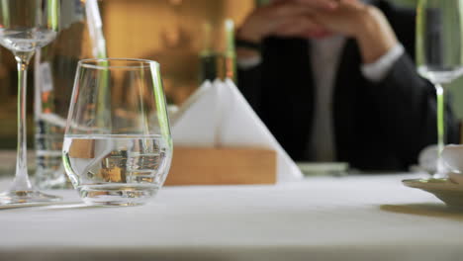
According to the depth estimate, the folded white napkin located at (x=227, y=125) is 0.72 m from the camera.
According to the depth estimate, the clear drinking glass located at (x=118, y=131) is 0.53 m from the camera.
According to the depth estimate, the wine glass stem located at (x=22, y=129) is 0.56 m from the camera.
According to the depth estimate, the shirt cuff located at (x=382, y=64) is 1.30 m from the camera.
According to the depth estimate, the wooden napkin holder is 0.70 m from the camera.
